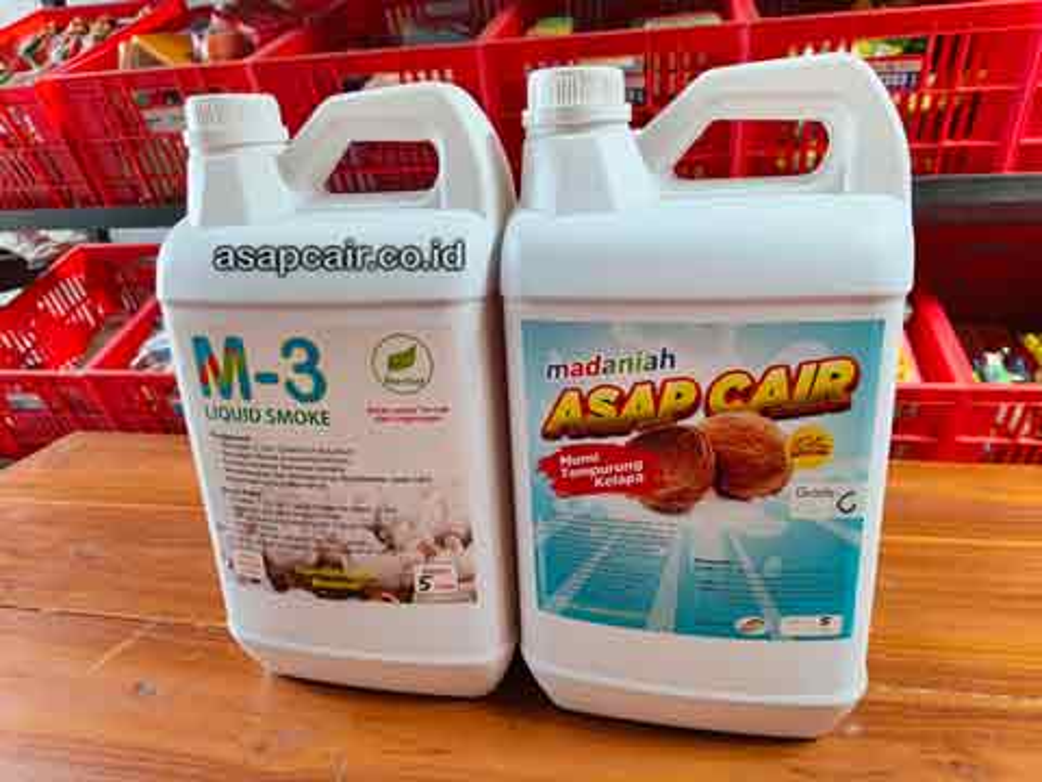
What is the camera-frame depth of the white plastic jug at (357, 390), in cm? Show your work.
Opposite edges: (338, 95), (342, 686)
Physical span across the view ~ 33.4 cm
Span in pixels = sqrt((342 - 338)**2 + (686 - 95)**2) = 591 px
Focal length ~ 690 px
Depth = focal length * physical span / span in pixels = 690 * 33.4 / 591 = 39.0 cm
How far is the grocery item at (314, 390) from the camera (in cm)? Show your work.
Opposite edges: (341, 95), (344, 686)
Physical span across the view ~ 33.4 cm
Span in pixels = sqrt((344 - 341)**2 + (686 - 95)**2) = 591 px
Depth = focal length * physical span / span in pixels = 690 * 33.4 / 591 = 39.0 cm
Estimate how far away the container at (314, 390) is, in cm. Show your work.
Opposite edges: (341, 95), (344, 686)
Physical span across the view ~ 33.4 cm
Span in pixels = sqrt((344 - 341)**2 + (686 - 95)**2) = 591 px
Depth = focal length * physical span / span in pixels = 690 * 33.4 / 591 = 39.0 cm
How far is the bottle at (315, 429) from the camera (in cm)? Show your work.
Opposite edges: (338, 95), (342, 686)
Physical span across the view ~ 33.4 cm
Span in pixels = sqrt((342 - 338)**2 + (686 - 95)**2) = 591 px
Depth = focal length * physical span / span in pixels = 690 * 33.4 / 591 = 39.0 cm
